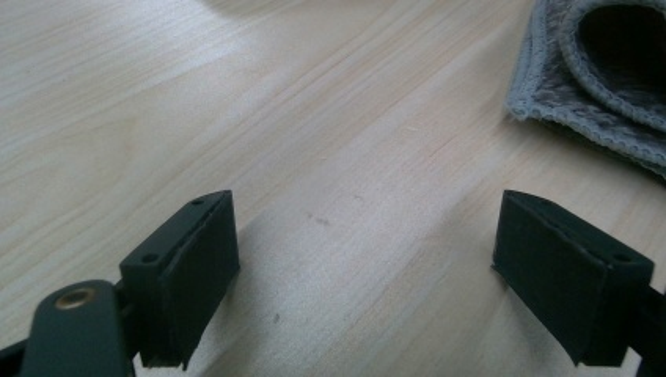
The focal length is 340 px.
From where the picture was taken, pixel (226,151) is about 12 cm away.
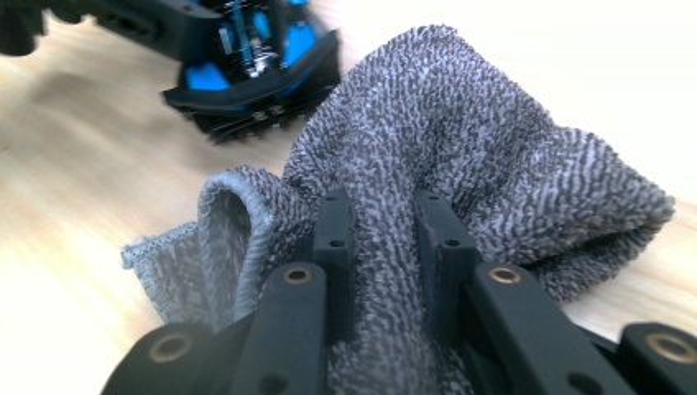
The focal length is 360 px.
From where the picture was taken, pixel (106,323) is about 12 cm away.
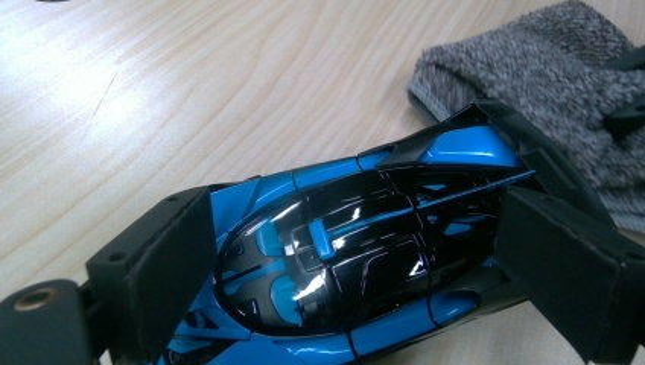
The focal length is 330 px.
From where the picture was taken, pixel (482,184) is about 10 cm away.
